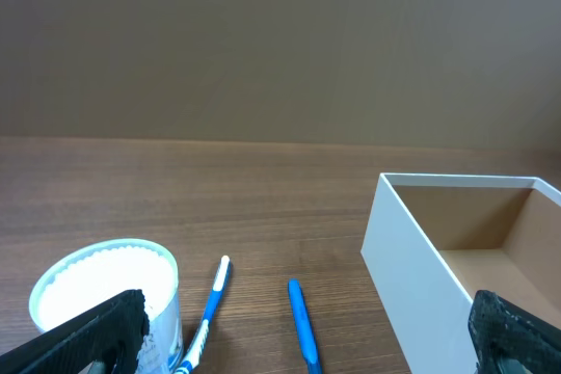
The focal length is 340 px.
**Question:** Does the straight-line distance between the gripper's fingertips and the blue toothbrush @ (208, 318) exceed 9 cm? Yes or no?
**Answer:** Yes.

**Question:** Answer right or left: where is the blue razor @ (303, 324) relative to the blue toothbrush @ (208, 318) in the photo?
**Answer:** Right.

**Question:** With a forward move of 5.5 cm, do the fingertips end up short of where they'd be level with the blue razor @ (303, 324)? Yes or no?
**Answer:** Yes.

**Question:** Based on this camera view, which vertical direction (down or up) increases the gripper's clearance from the blue razor @ (303, 324)?
**Answer:** Up.

